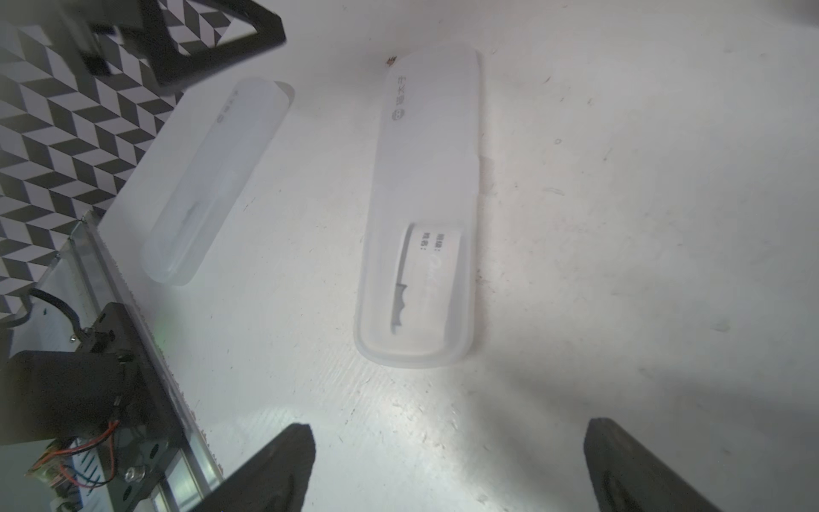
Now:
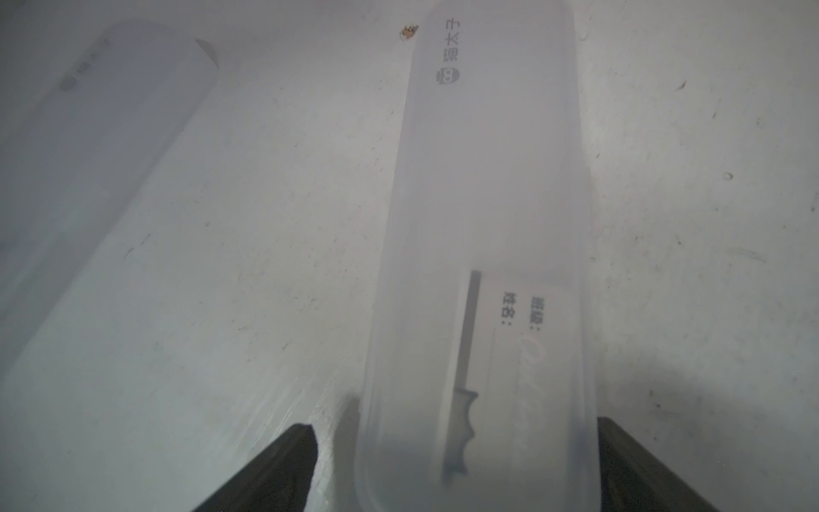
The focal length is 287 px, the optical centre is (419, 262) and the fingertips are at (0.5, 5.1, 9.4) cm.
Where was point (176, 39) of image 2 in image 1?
[270, 86]
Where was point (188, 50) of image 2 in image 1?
[275, 92]
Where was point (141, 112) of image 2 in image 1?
[250, 131]
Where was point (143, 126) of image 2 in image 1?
[250, 139]
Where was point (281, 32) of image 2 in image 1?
[324, 72]
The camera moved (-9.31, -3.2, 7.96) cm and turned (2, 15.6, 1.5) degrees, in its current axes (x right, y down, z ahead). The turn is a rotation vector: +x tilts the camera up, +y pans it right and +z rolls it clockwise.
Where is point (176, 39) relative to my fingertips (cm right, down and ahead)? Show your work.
Same point in image 1: (270, 86)
Lens distortion: small, but non-square pixels can throw off triangulation
Depth by eye ≈ 18.1 cm
Right of the camera ≈ -15.4 cm
Down from the camera ≈ -13.2 cm
Offset = (right, down, depth) - fingertips = (-15.4, -13.2, 18.1) - (0.5, 5.1, 9.4) = (-15.9, -18.3, 8.7) cm
Would the fingertips close on that exact spot? no
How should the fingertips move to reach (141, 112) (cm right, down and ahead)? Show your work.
Same point in image 1: (250, 131)
Lens distortion: small, but non-square pixels can throw off triangulation
Depth by eye ≈ 16.8 cm
Right of the camera ≈ -16.4 cm
Down from the camera ≈ -8.2 cm
Offset = (right, down, depth) - fingertips = (-16.4, -8.2, 16.8) - (0.5, 5.1, 9.4) = (-16.9, -13.3, 7.4) cm
Would the fingertips close on that exact spot? no
